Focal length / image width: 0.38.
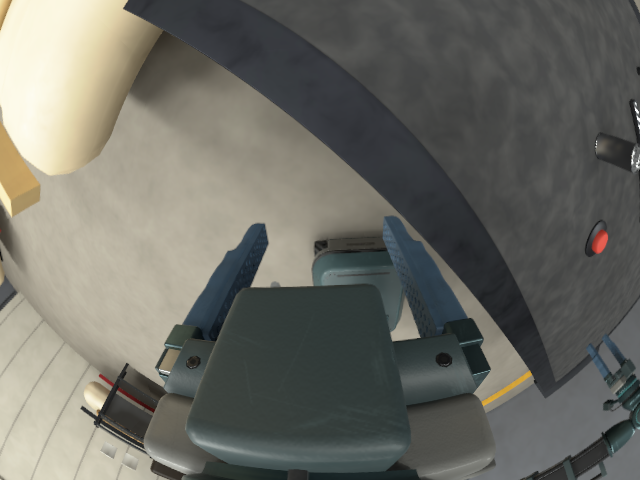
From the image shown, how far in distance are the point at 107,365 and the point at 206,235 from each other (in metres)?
3.624

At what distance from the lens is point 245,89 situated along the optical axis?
95.0 centimetres

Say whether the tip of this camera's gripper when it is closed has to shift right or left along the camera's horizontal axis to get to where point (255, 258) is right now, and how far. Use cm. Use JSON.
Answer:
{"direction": "left", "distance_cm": 4.1}

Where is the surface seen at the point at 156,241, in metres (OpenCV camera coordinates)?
(-1.065, 0.010, 1.352)

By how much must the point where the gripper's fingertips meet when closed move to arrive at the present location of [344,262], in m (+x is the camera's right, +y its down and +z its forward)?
(0.107, 0.108, 0.930)

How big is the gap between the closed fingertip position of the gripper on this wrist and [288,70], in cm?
19.3

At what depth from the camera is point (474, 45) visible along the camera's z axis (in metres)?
0.187

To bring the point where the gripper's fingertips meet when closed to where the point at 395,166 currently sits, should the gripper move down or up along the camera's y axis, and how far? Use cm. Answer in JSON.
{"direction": "up", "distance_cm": 8.1}

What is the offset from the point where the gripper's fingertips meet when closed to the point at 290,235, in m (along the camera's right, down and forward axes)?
(-0.161, -0.017, 1.134)

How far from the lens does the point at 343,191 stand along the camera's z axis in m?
1.179

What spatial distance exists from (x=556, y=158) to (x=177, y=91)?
1435mm

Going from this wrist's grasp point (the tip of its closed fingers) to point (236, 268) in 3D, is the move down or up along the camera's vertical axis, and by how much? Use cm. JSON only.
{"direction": "down", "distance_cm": 2.1}

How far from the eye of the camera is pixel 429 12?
6.87 inches

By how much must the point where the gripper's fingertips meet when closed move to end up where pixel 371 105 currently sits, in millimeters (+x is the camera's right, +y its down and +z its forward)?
(54, -143, 73)

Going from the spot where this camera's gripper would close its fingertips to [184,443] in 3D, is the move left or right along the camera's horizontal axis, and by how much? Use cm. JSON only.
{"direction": "left", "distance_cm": 3.3}

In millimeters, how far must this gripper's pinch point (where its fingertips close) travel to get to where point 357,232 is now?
1131

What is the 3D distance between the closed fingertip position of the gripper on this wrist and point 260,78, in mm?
198

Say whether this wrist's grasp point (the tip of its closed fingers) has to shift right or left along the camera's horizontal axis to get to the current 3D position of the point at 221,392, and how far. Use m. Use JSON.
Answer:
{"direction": "left", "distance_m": 0.017}

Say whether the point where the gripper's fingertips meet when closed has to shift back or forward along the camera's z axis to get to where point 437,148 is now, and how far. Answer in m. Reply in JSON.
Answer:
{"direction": "forward", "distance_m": 0.087}

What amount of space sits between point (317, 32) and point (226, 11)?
117 mm
